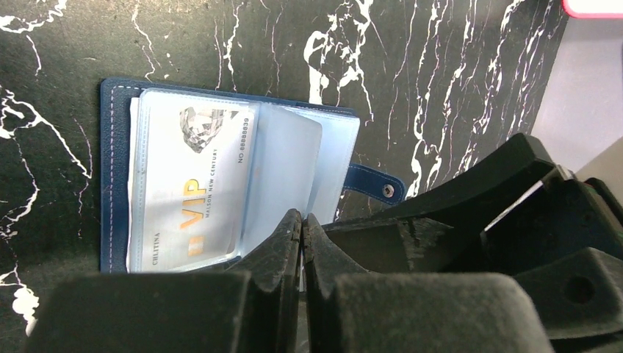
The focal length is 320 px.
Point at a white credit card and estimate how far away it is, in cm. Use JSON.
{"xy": [193, 154], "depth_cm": 16.3}
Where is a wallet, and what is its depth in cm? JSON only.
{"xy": [219, 158], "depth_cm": 17.3}
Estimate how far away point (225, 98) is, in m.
0.17
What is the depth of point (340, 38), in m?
0.21
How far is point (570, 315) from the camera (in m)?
0.09
